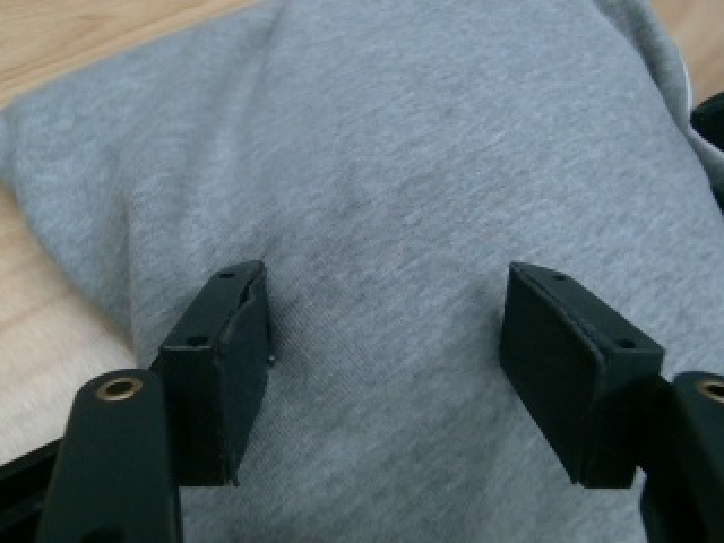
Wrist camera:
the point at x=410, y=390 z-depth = 0.096 meters
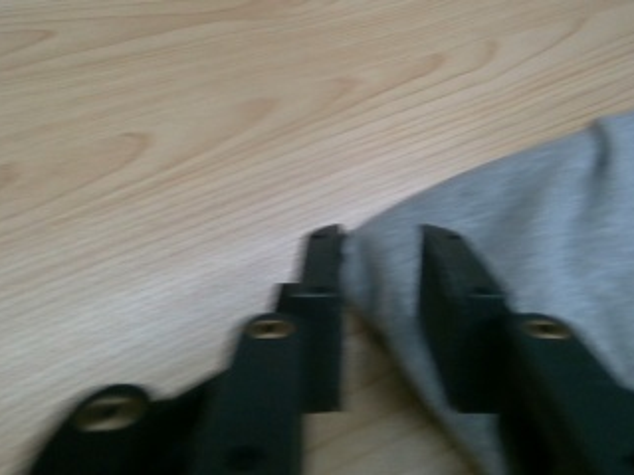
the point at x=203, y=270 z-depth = 0.137 meters
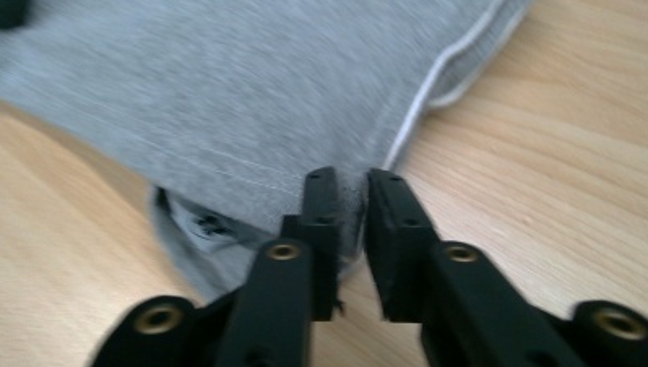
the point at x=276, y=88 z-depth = 0.135 meters
